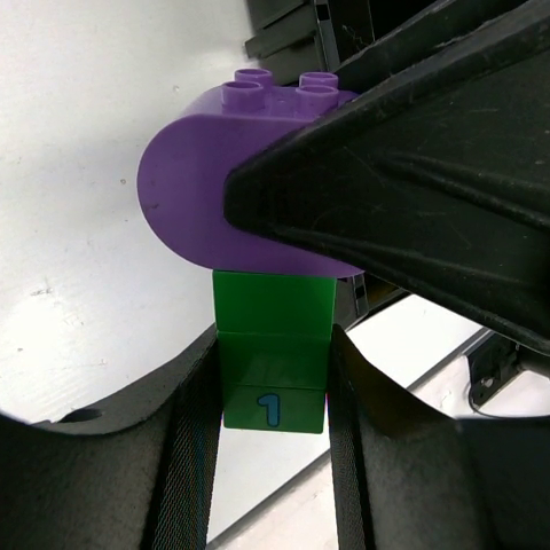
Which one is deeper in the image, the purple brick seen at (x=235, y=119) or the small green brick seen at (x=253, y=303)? Farther: the small green brick
